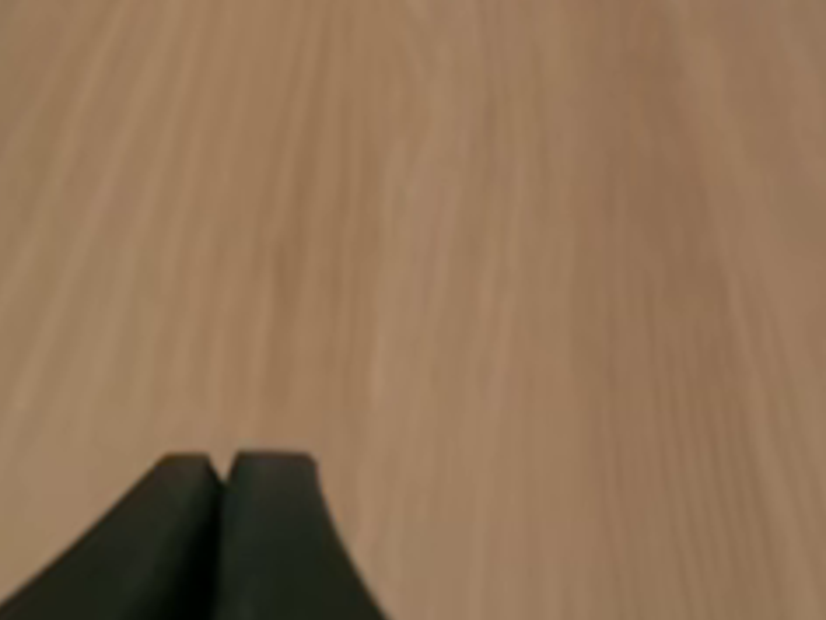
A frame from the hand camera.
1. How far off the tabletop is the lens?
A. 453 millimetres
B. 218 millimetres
B
